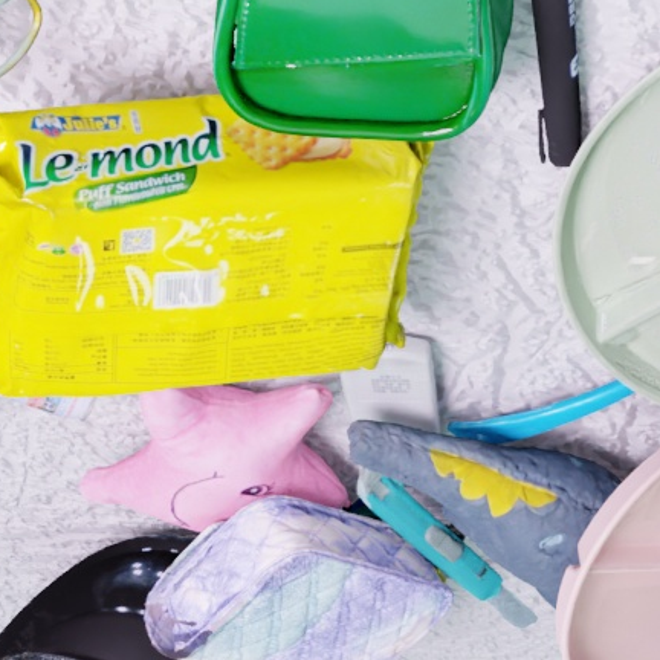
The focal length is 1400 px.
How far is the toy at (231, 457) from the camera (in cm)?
93.1
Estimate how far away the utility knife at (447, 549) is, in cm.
96.9
